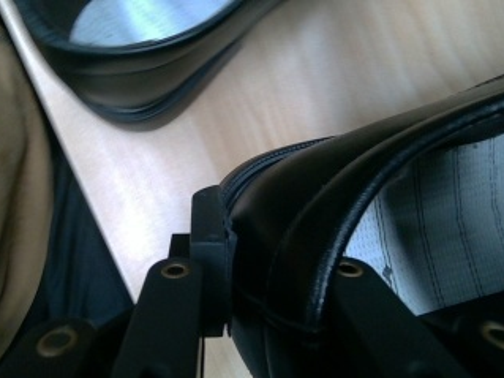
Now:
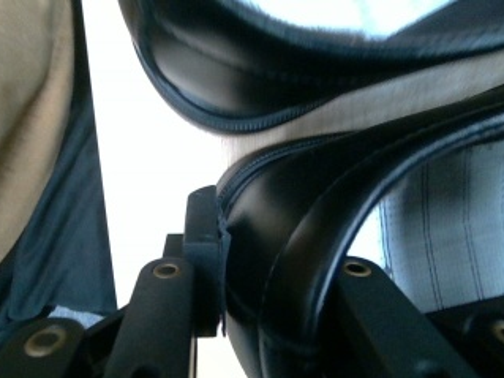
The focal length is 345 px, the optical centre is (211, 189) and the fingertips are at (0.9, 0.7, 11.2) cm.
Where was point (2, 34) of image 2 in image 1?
out of view
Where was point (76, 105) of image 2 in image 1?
[55, 155]
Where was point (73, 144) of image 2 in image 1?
[62, 185]
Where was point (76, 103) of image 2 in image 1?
[55, 154]
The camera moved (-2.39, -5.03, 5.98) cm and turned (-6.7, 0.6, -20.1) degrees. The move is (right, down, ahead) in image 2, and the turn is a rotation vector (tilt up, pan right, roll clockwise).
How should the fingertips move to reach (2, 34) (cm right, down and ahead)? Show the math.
In image 1: out of view, so can't triangulate
Depth by eye ≈ 16.6 cm
Right of the camera ≈ -10.2 cm
Down from the camera ≈ -7.6 cm
Offset = (right, down, depth) - fingertips = (-10.2, -7.6, 16.6) - (0.9, 0.7, 11.2) = (-11.1, -8.3, 5.4) cm
Between the fingers? no
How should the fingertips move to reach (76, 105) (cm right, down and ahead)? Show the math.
In image 1: (55, 155)
Lens distortion: small
Corrected for the turn = (55, 155) rotated by (6.7, -0.6, 20.1) degrees = (75, 60)
Parallax in y = 60 - 105 = -45 px
Pixels from centre = 60 - 189 = -129 px
Depth = (focal length * move down - pixels from centre * move ahead) / parallax = (345 * (-5.03) - (-129) * 5.98) / (-45) = (-1735.35 - (-771.42)) / (-45) = -963.93 / (-45) = 21.4 cm
Right of the camera = (x - centre x) * depth / focal length = (76 - 211) * 21.4 / 345 = -8.4 cm
Down from the camera = (y - centre y) * depth / focal length = (105 - 189) * 21.4 / 345 = -5.2 cm
Offset = (right, down, depth) - fingertips = (-8.4, -5.2, 21.4) - (0.9, 0.7, 11.2) = (-9.3, -5.9, 10.2) cm
Between the fingers? no
